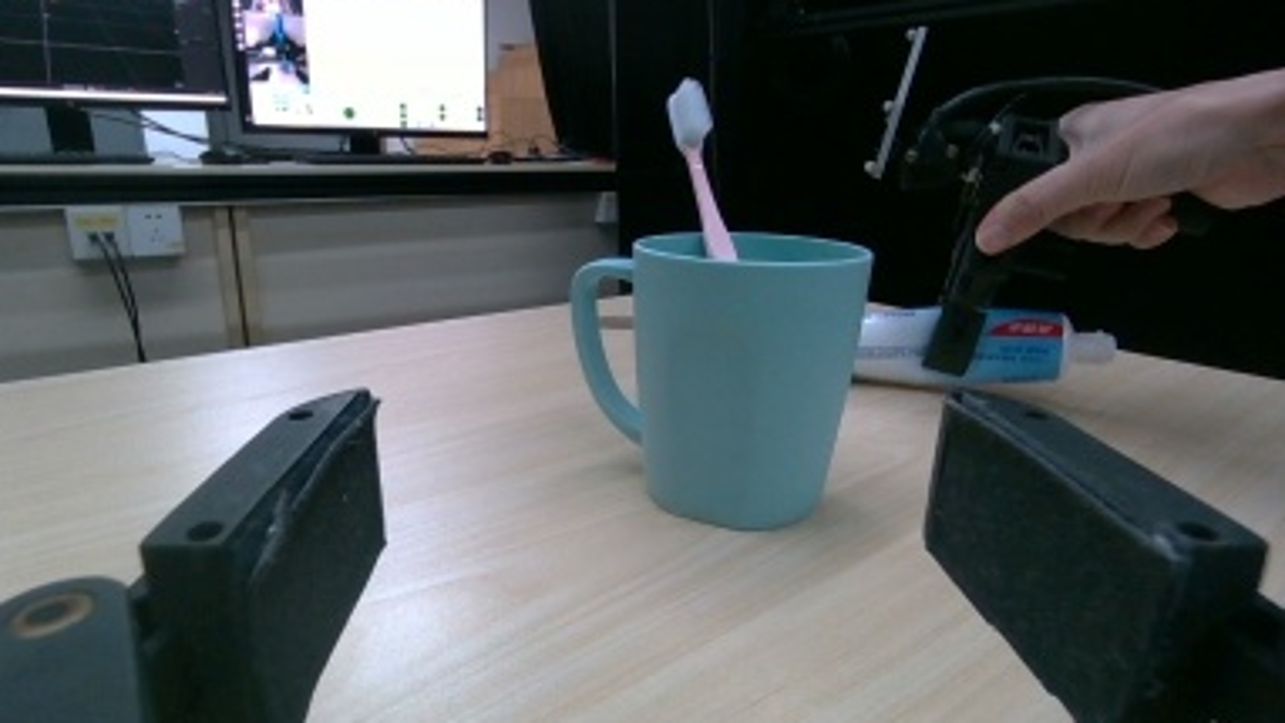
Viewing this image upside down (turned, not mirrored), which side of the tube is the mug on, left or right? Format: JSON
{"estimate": "right"}
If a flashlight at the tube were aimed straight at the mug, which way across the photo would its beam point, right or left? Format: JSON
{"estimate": "left"}
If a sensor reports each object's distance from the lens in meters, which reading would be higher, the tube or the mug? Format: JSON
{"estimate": "the tube"}
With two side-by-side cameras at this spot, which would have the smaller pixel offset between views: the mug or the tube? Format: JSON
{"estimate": "the tube"}
